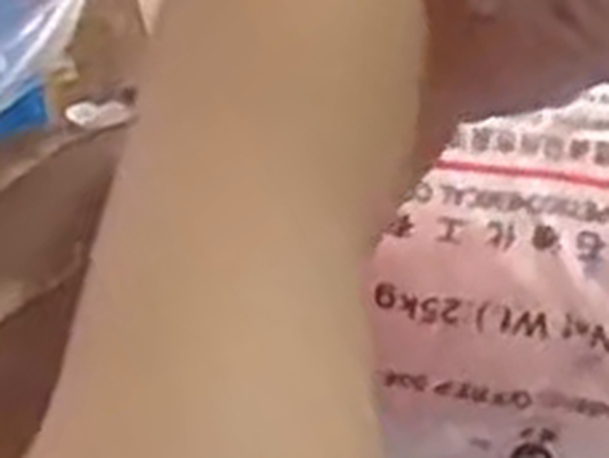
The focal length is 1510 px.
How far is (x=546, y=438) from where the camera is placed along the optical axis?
639mm

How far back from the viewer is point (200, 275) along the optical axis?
0.252 metres

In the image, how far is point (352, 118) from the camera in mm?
285

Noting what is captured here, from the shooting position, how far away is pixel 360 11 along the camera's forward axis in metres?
0.303

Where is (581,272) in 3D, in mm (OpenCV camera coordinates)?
(109, 17, 609)

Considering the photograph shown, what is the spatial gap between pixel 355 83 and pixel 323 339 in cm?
7.2

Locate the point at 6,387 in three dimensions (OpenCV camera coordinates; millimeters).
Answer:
(-72, 38, 363)

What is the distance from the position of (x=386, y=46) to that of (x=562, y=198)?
1.039 ft

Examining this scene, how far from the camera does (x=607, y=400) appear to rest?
0.631 m

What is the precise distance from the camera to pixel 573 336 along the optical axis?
0.619 m

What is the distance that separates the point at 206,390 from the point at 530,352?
1.349 ft

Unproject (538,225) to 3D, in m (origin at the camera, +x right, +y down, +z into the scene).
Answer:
(0.091, -0.002, 0.600)

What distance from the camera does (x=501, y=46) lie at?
0.316 meters

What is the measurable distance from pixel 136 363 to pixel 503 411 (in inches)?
16.44

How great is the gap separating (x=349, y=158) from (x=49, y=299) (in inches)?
5.21

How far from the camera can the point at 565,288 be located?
2.002 feet

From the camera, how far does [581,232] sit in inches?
23.77
